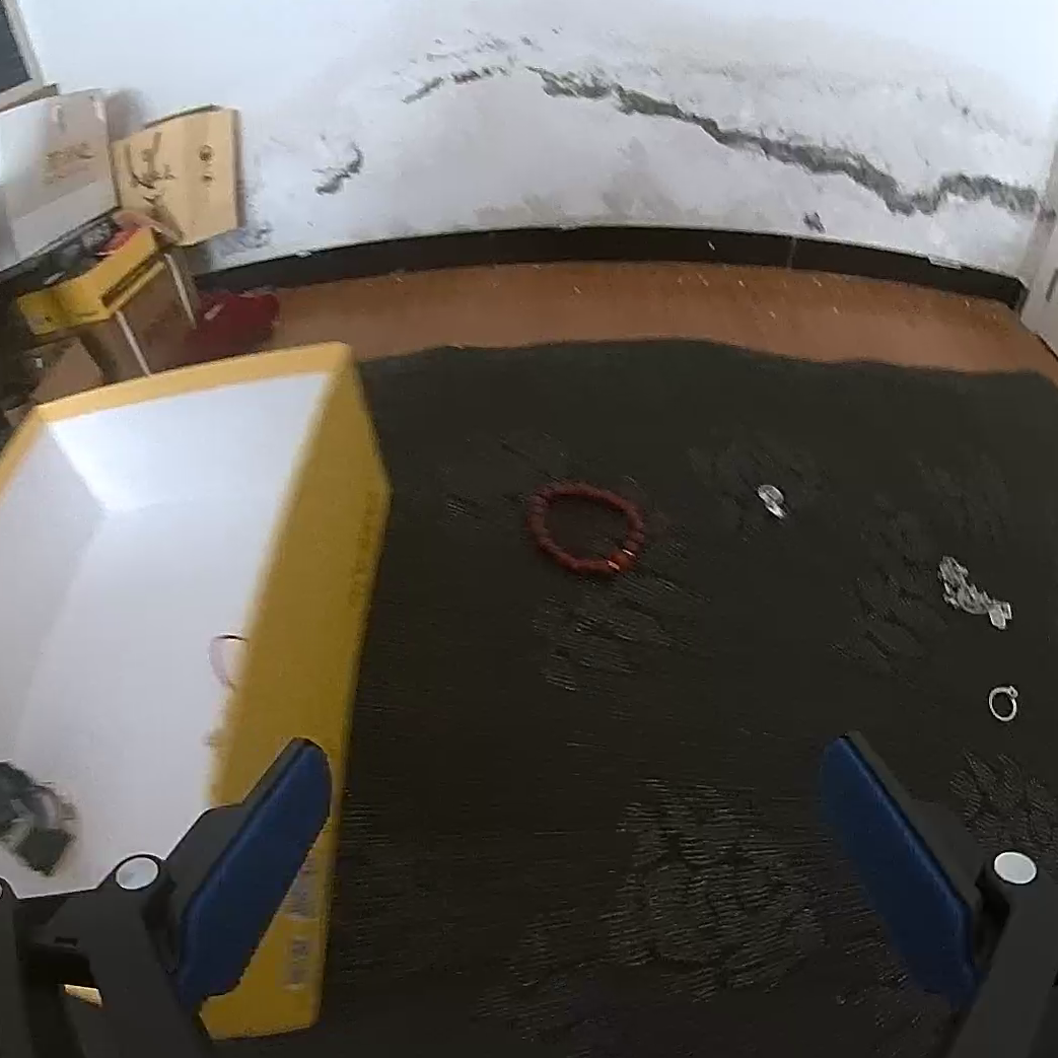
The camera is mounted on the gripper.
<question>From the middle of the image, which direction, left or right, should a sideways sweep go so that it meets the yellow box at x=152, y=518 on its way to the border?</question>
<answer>left</answer>
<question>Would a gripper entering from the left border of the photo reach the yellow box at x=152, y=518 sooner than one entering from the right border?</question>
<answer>yes</answer>
